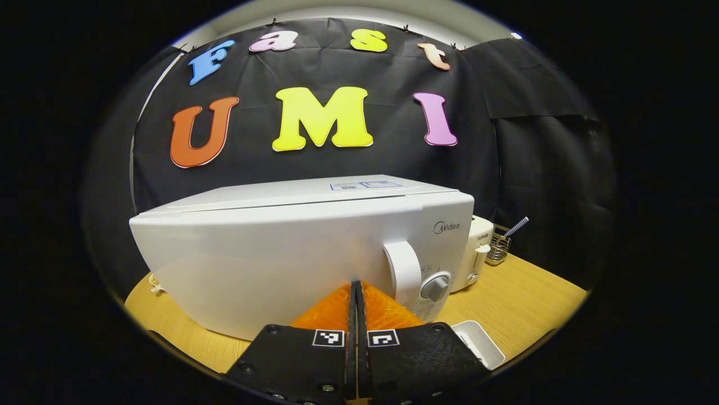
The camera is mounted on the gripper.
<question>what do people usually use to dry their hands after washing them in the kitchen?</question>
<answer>a hand towel</answer>
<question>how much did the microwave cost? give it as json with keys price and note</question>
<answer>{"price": null, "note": "can't tell the price from a photo"}</answer>
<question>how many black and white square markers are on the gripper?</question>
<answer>two markers</answer>
<question>What's the spatial distance between the surface at (483, 160) and the white microwave oven seen at (292, 248)? Tell me briefly.</question>
<answer>My estimate is 0.854 metres.</answer>
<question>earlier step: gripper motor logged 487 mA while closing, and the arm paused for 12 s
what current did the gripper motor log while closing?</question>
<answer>487 mA</answer>
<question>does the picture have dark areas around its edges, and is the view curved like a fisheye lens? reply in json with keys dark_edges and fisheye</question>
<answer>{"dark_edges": true, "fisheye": true}</answer>
<question>How far away from the viewer does the white microwave oven seen at (292, 248) sit? Tell me briefly.</question>
<answer>Somewhere near 0.120 metres.</answer>
